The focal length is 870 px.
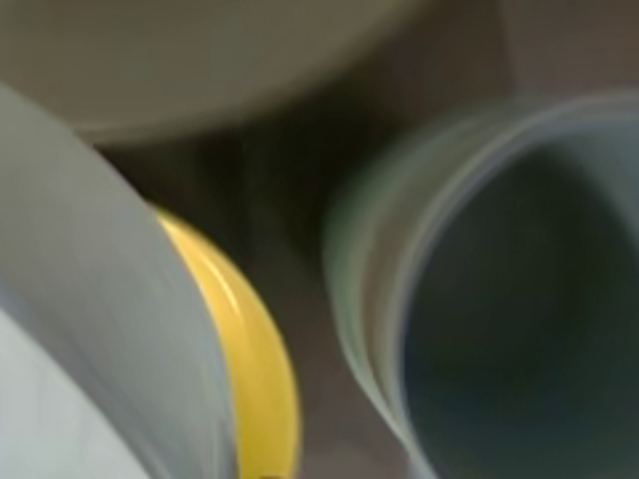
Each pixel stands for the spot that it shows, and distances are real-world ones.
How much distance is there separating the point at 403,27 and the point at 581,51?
0.190 feet

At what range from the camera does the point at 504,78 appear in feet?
0.901

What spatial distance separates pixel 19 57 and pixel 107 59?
2.3 centimetres

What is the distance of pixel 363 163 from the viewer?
0.886ft

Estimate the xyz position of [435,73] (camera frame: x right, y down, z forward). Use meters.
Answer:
(0.035, -0.052, 0.271)

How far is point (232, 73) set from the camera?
8.17 inches

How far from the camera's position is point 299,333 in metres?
0.276

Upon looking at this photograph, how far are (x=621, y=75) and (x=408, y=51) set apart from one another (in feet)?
0.228

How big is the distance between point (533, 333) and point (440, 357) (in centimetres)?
3.1

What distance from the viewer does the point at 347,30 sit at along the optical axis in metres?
0.207

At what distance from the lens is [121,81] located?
211 mm

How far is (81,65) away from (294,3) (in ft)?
0.186

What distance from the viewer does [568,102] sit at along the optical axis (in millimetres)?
279

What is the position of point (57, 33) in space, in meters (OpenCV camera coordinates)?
(-0.070, -0.055, 0.224)

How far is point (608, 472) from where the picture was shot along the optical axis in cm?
18.5

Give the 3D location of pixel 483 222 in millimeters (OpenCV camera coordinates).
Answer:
(51, -6, 279)

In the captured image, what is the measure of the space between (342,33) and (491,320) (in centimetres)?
11.9

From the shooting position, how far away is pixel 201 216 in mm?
265
